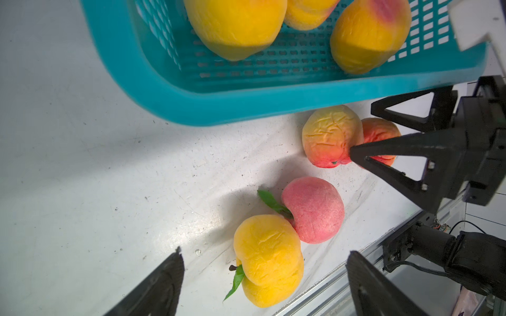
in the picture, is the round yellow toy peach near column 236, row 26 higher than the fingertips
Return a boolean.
true
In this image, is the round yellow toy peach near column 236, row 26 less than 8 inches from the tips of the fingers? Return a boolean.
true
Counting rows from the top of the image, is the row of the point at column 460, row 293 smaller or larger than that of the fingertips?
larger
